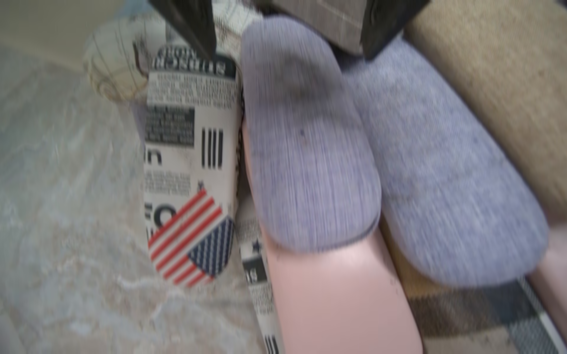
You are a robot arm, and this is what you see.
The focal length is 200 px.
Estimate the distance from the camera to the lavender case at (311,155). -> Its depth is about 90 mm.
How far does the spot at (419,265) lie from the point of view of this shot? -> The camera is 92 mm from the spot at (419,265).
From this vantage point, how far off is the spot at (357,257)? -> Its depth is about 114 mm.
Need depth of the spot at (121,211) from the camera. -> Depth: 228 mm.
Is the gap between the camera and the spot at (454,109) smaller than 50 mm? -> no
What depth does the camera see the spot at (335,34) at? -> Around 135 mm.
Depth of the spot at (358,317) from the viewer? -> The spot at (358,317) sits about 107 mm away.
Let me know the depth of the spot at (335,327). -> That's 104 mm.
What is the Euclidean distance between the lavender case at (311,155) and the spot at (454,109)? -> Close to 82 mm.
